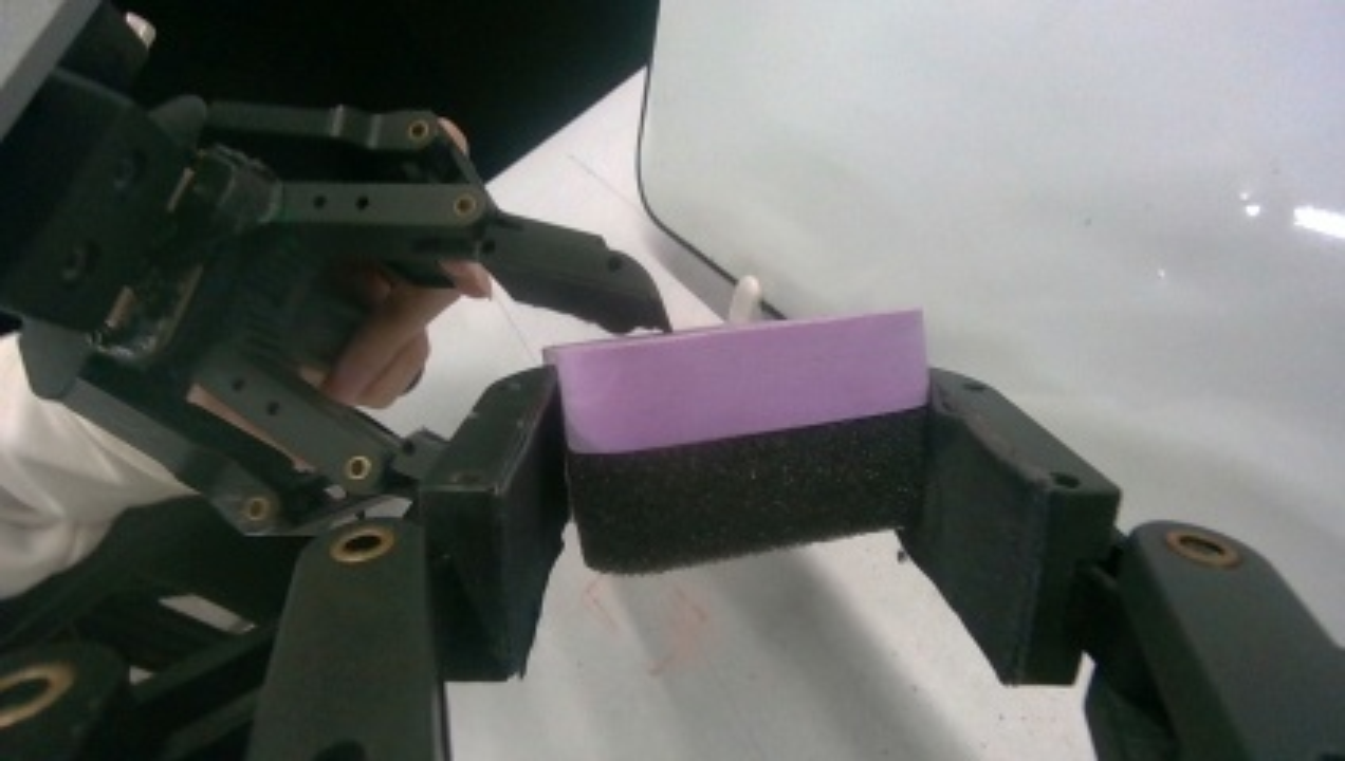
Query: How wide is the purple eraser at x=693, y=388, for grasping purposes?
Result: 1.3 centimeters
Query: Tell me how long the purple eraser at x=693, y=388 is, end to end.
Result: 4.8 centimeters
